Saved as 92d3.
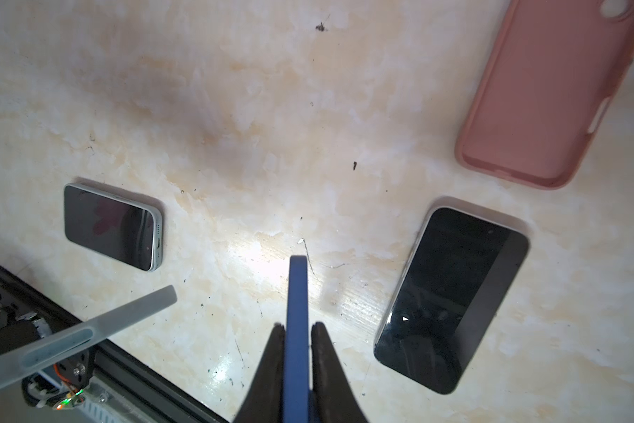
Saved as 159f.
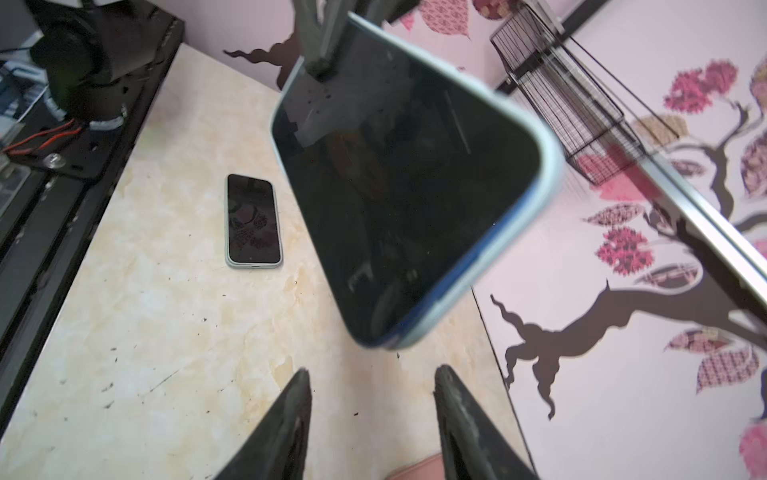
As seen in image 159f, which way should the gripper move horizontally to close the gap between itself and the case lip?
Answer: right
